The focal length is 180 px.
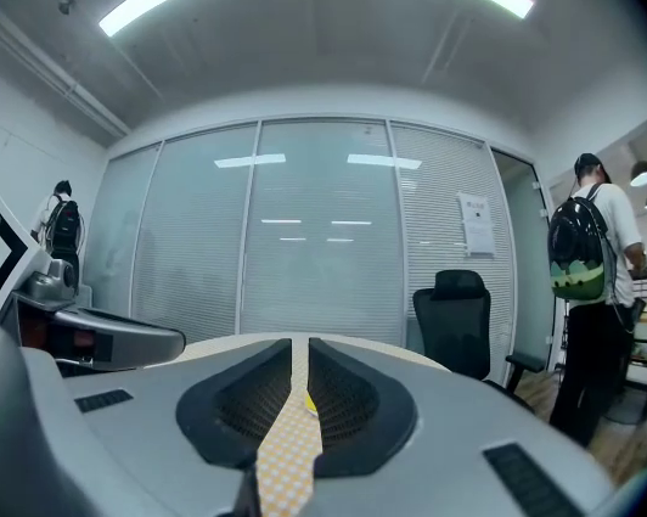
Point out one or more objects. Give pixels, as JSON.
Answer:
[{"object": "corn", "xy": [310, 405]}, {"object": "backpack", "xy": [590, 293]}]

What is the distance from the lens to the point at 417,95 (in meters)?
1.35

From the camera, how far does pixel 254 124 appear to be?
1257 mm

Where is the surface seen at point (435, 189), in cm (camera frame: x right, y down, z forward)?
(84.7, -50.0, 123.2)

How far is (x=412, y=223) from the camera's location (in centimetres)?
119.2

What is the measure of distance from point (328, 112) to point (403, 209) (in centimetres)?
99.5

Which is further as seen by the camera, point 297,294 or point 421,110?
point 421,110

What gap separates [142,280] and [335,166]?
177.0cm

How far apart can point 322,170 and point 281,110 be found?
746 millimetres

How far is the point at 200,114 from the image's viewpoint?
4.159ft

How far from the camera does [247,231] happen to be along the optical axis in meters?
1.15

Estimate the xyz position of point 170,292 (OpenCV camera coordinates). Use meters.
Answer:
(-1.114, 0.268, 1.078)

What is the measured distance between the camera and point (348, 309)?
111.3cm

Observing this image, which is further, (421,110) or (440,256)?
(421,110)

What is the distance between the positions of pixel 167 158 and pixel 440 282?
2355 millimetres

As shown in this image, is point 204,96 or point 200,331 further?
point 204,96

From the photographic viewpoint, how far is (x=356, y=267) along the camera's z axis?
1.15m

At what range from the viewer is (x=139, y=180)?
3.866 ft
